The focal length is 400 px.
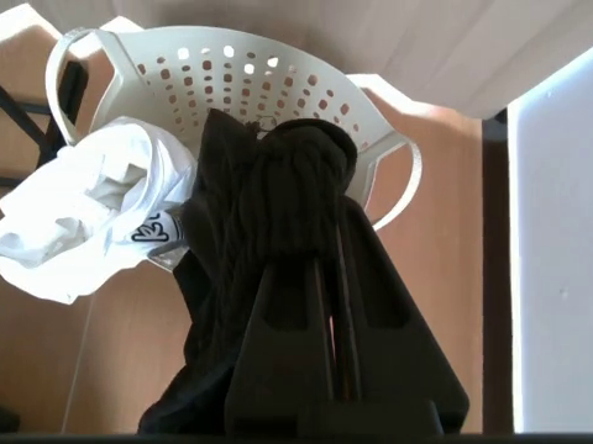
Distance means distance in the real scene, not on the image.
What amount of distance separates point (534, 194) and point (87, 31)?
848 millimetres

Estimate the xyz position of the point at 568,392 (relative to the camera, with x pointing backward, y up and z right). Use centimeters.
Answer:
(-69.5, -29.7, 47.2)

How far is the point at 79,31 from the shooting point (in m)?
0.462

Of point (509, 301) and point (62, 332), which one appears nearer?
point (62, 332)

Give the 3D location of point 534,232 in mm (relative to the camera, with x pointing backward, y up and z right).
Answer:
(-825, -22, 487)

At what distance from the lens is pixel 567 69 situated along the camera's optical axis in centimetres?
79.5

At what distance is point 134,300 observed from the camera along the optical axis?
75.8cm

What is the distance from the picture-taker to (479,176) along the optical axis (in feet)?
3.230

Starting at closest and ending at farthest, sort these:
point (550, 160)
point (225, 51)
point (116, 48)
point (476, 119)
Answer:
1. point (116, 48)
2. point (225, 51)
3. point (550, 160)
4. point (476, 119)

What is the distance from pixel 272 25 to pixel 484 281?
723mm

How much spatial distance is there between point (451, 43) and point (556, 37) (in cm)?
18.1

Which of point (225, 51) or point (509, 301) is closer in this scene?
point (225, 51)

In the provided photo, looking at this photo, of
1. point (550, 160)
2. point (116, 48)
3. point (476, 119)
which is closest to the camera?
point (116, 48)

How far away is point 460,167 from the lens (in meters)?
0.979

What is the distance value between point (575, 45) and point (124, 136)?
31.77 inches

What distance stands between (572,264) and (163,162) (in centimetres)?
71.5

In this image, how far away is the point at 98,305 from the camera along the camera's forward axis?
744 mm

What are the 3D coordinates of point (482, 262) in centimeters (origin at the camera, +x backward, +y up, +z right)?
(-92.4, -9.2, 42.6)

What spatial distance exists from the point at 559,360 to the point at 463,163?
1.562 feet

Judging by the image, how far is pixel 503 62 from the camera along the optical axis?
825 millimetres

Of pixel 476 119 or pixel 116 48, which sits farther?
pixel 476 119

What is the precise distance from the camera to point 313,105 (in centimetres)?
66.4

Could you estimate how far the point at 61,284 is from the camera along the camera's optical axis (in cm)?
41.9
